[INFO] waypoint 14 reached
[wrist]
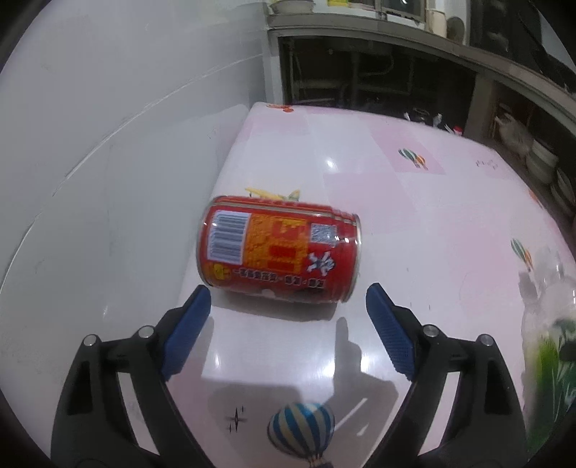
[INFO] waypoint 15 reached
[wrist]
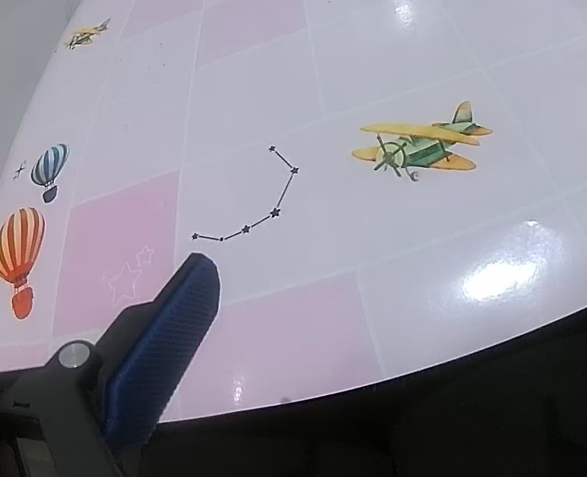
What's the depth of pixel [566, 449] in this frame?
6.0 inches.
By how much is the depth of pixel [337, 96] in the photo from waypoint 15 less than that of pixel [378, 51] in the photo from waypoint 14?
19.6 inches.
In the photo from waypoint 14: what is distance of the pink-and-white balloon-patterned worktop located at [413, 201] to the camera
8.7 inches.
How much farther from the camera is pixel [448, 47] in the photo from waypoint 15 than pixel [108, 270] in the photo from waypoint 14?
5.7 inches.
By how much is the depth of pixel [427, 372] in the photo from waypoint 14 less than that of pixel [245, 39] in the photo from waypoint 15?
11.5 inches.
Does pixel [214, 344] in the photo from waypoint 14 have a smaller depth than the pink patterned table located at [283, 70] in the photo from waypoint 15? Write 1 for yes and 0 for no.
1
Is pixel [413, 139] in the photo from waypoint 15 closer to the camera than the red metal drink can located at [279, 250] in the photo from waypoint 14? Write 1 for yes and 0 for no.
0
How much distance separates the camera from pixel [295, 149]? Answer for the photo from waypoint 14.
11.8 inches.
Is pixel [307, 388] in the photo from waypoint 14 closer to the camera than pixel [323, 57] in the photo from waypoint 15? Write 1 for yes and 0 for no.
1
